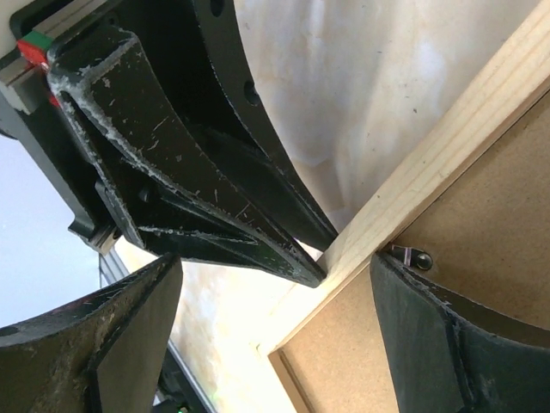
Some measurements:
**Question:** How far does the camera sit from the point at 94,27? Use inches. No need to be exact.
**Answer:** 4 inches

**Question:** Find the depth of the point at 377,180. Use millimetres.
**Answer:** 156 millimetres

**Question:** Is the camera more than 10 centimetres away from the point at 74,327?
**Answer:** No

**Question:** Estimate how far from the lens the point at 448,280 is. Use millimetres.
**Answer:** 128 millimetres

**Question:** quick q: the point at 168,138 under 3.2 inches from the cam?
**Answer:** No

